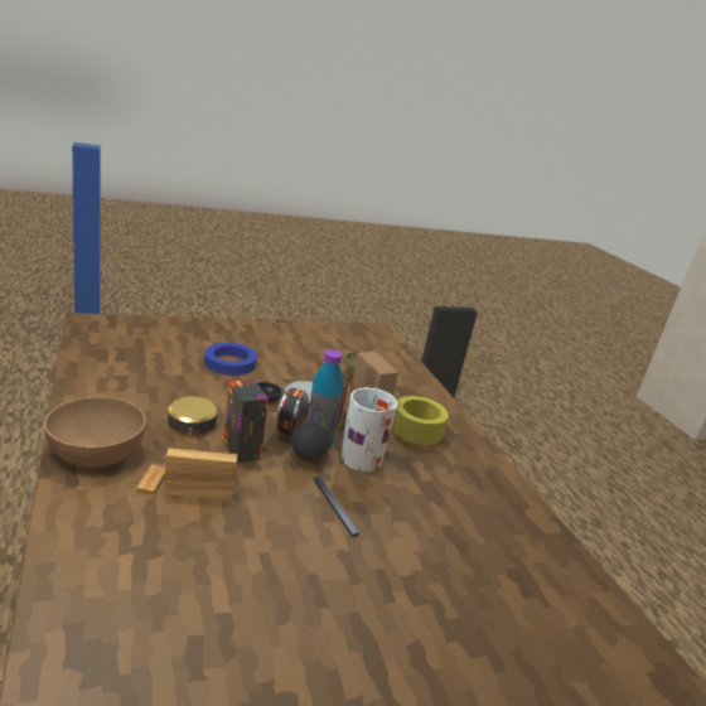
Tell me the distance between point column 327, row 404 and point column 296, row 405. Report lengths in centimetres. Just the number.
5
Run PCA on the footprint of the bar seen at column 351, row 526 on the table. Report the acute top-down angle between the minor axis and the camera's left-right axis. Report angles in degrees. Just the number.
32
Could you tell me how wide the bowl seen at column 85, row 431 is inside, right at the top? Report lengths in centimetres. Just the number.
14
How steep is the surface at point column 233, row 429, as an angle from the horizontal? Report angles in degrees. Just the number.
89
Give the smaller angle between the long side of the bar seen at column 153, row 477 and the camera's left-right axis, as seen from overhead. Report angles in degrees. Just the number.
86
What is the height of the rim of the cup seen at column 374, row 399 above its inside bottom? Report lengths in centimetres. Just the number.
12
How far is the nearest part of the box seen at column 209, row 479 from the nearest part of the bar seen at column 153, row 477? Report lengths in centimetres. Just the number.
1
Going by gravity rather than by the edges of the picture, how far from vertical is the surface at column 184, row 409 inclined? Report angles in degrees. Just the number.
90
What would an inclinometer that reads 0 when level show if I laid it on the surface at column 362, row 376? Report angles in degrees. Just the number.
90
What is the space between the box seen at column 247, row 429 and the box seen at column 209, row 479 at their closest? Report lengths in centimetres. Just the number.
7
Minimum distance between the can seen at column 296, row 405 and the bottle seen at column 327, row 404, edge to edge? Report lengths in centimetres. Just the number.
1
